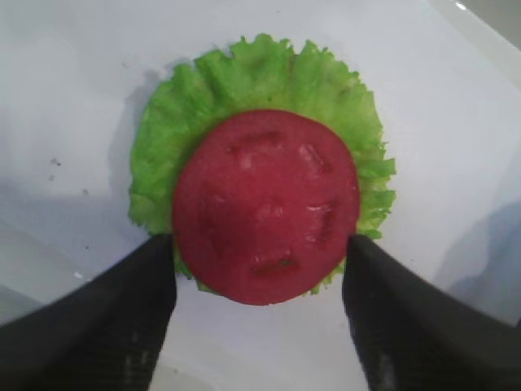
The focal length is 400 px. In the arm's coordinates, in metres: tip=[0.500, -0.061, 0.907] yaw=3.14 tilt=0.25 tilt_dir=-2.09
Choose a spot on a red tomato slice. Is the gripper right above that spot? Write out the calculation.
Red tomato slice: at (264, 208)
Going straight down, the gripper lands at: (249, 231)
Error right in the picture ≈ 0.006 m
Error up in the picture ≈ 0.010 m
Picture right, in the arm's axes = (cos(yaw), sin(yaw)) = (cos(3.14), sin(3.14)) = (-1.000, 0.002)
Picture up, in the arm's axes = (-sin(yaw), cos(yaw)) = (-0.002, -1.000)
Move = error right × picture right + error up × picture up = 0.006 × (-1.000, 0.002) + 0.010 × (-0.002, -1.000) = (-0.006, -0.010) m
New position = tip + move = (0.500, -0.061) + (-0.006, -0.010) = (0.494, -0.071) m
Distance to move = √((-0.006)² + (-0.010)²) = 0.012 m
Lined up (within 0.02 m)? 0.012 < 0.02, so yes
